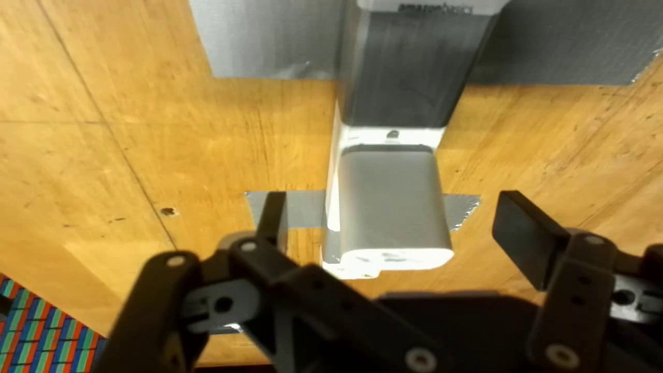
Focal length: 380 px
What depth would a depth sensor at the camera report for the adapter located at x=393, y=199?
=> Approximately 15.6 cm
For this photo, is the spot at x=444, y=275 or the tape located at x=269, y=36 closer to the camera?
=> The tape located at x=269, y=36
Which one is deeper in the image, the spot at x=565, y=68 or the spot at x=346, y=88?
=> The spot at x=565, y=68
Check whether the distance from the camera to the spot at x=172, y=348 exceeds 17 cm.
=> No
Compute the depth of the spot at x=506, y=149 in camera coordinates.
=> Approximately 21.0 cm
Depth comparison between the spot at x=580, y=250 and the spot at x=470, y=165: which is farther?
=> The spot at x=470, y=165
How long would a straight line from the adapter located at x=393, y=199 to the tape located at x=269, y=36 be?
=> Approximately 8.0 cm
